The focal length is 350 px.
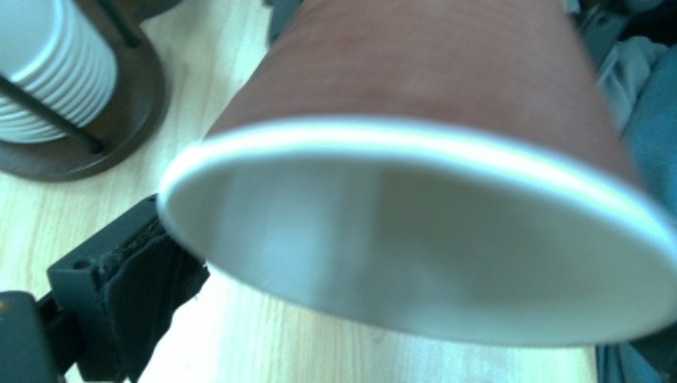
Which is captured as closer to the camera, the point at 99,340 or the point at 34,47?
the point at 99,340

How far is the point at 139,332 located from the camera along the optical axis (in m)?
0.068

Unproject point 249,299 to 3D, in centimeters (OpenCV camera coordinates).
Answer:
(-4.5, 5.7, 18.0)

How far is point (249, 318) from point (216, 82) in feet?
0.451

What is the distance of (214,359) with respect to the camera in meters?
0.171

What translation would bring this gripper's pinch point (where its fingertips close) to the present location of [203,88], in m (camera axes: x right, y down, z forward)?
(-0.090, -0.068, 0.093)

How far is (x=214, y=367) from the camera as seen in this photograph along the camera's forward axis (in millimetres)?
170

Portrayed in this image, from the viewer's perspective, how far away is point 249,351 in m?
0.174

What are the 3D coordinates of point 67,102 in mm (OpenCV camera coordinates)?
(-127, -41, 161)

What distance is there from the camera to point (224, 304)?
0.178 metres

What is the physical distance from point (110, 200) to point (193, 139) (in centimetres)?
5.4

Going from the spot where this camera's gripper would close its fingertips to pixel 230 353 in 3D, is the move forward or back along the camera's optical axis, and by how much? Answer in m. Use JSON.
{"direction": "forward", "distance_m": 0.060}

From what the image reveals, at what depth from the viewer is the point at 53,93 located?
15.3cm

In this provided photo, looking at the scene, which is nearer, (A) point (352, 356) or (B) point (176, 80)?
(A) point (352, 356)

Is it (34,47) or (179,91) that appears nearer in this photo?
(34,47)

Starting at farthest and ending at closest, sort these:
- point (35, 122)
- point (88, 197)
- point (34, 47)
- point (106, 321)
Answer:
point (88, 197) > point (35, 122) > point (34, 47) > point (106, 321)

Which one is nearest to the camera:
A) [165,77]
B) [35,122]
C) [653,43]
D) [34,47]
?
[34,47]

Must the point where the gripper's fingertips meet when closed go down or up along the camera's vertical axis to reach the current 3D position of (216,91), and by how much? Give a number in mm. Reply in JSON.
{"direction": "up", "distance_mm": 66}

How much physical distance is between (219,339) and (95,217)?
0.092 m

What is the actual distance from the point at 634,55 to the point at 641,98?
0.147ft

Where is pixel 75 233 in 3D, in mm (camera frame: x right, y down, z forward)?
(-136, 22, 178)

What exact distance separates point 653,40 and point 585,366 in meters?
0.254

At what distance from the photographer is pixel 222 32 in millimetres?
216

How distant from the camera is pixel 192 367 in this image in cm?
16.9

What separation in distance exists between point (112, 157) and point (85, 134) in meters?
0.021

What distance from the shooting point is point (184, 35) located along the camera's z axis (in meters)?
0.213

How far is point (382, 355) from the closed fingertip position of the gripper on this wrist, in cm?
10.5
